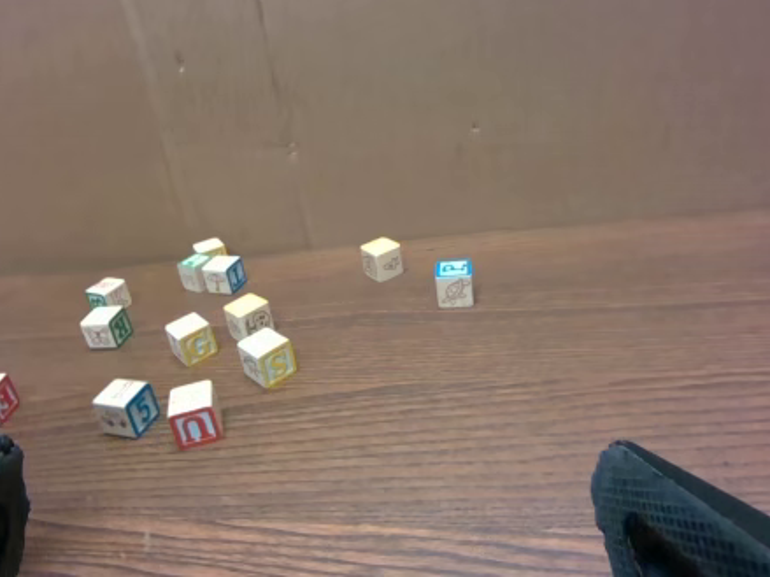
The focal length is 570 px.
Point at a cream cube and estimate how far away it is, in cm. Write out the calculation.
Pixel: (267, 356)
Endpoints: (259, 332), (276, 384)
Apparent size = √((276 − 259)² + (384 − 332)²) = 55 px
Real size ≈ 4.1 cm
Distance = focal length × real size / apparent size = 570 × 4.1 / 55 = 42.5 cm
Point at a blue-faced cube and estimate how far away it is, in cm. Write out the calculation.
Pixel: (455, 269)
Endpoints: (454, 260), (454, 307)
Apparent size = 307 − 260 = 47 px
Real size ≈ 4.1 cm
Distance = focal length × real size / apparent size = 570 × 4.1 / 47 = 49.7 cm
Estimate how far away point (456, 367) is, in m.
0.412
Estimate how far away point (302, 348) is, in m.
0.473
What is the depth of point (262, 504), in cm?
33.0
